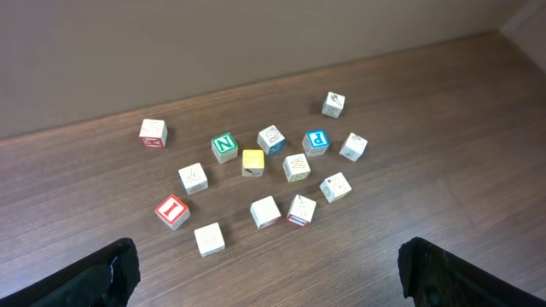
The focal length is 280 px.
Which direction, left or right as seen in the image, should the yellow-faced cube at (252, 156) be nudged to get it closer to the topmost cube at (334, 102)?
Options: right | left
right
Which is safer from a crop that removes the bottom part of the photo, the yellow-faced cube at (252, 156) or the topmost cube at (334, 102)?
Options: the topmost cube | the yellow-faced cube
the topmost cube
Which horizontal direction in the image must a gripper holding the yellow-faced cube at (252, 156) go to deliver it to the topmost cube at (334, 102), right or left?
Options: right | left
right
